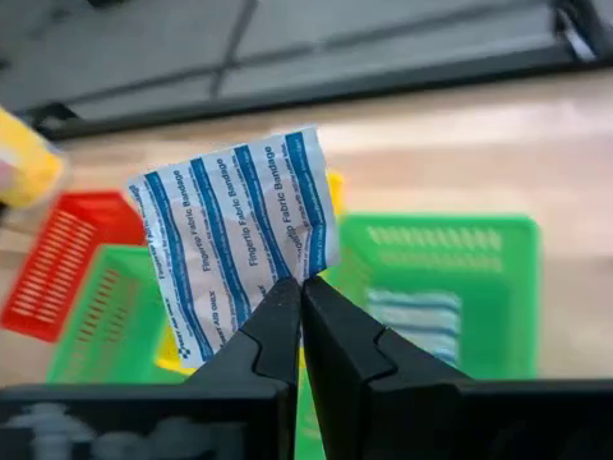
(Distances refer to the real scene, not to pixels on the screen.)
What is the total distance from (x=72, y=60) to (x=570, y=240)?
359.3 centimetres

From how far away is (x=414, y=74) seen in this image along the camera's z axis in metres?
0.367

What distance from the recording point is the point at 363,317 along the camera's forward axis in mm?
85

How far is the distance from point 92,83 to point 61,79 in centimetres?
46.1

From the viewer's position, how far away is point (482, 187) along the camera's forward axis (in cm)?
30.9

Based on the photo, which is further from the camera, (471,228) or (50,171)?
(50,171)

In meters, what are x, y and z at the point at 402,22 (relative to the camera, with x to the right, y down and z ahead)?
(0.399, -0.867, 1.777)

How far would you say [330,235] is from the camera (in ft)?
0.392

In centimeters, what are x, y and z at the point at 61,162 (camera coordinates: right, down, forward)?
(-35.2, -9.7, 56.9)

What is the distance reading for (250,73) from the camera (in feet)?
6.617

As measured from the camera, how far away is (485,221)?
0.239 m

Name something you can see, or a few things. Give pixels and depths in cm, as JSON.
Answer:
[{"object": "white blue-striped packet", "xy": [239, 235], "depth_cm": 12.0}]

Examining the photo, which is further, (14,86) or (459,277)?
(14,86)

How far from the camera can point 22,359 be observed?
1.411ft

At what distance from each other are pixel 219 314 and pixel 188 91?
2.254m

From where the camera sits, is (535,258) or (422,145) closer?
(535,258)

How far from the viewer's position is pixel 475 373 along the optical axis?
256 mm

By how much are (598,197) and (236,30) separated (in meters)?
2.334
